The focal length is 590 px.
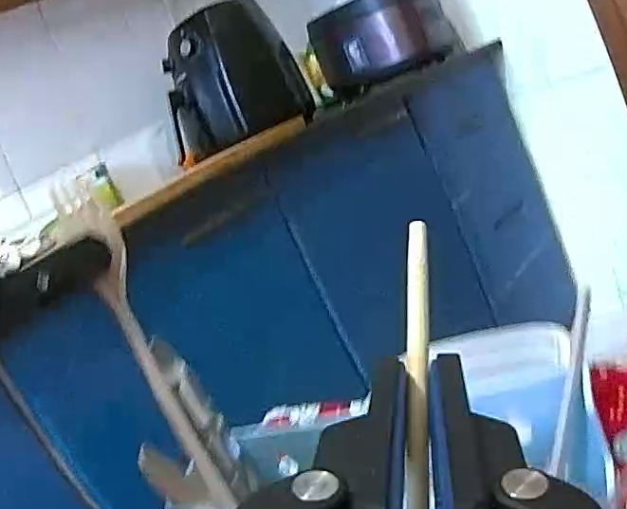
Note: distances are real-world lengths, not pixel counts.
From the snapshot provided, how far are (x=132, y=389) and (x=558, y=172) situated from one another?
3.765ft

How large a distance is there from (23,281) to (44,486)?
1.809ft

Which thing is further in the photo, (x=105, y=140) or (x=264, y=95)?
(x=105, y=140)

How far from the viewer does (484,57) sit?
1287 mm

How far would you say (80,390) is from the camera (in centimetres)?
65.6

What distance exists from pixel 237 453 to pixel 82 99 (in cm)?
111.5

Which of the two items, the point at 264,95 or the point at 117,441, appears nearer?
the point at 117,441

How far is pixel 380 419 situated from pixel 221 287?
2.361 feet

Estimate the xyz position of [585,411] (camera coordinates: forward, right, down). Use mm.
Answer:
(199, 101, 62)

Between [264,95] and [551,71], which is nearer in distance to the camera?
[264,95]

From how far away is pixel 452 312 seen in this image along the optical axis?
112.3 centimetres

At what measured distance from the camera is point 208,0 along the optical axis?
1.419m

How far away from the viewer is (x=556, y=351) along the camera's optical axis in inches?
12.84

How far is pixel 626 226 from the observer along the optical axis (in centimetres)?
131.4

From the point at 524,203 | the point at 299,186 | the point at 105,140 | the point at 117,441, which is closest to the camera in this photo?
the point at 117,441

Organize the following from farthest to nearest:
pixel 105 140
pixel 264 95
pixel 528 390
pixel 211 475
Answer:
pixel 105 140 > pixel 264 95 > pixel 211 475 > pixel 528 390

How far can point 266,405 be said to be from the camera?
827mm

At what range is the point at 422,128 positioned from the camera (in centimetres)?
111.9

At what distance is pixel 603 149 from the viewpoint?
126.0 centimetres

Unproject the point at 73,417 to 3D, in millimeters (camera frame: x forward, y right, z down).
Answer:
(646, -296, 196)

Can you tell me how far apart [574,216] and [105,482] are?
1.256m

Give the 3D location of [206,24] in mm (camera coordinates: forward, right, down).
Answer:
(1028, -214, -428)

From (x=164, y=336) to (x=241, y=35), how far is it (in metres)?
0.621
